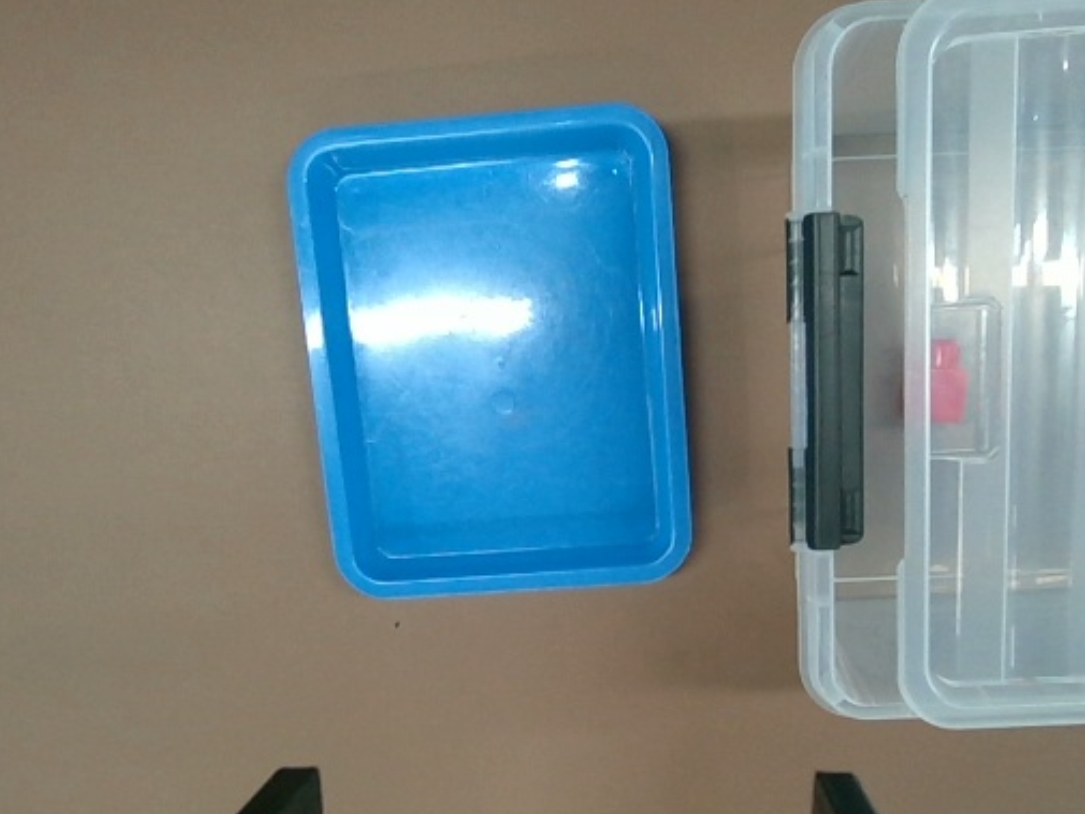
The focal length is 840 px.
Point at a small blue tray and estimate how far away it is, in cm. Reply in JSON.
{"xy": [486, 260], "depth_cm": 60.2}
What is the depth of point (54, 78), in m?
0.584
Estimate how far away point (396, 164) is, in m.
0.585
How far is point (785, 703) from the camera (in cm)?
65.7
